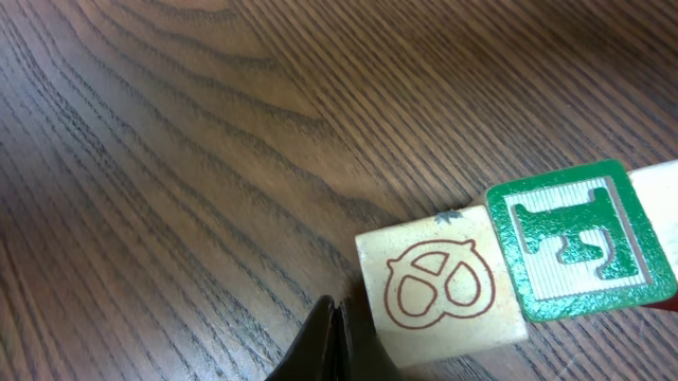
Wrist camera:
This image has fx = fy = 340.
How much is the width of the block located at (443, 303) (cm)?
3.0 centimetres

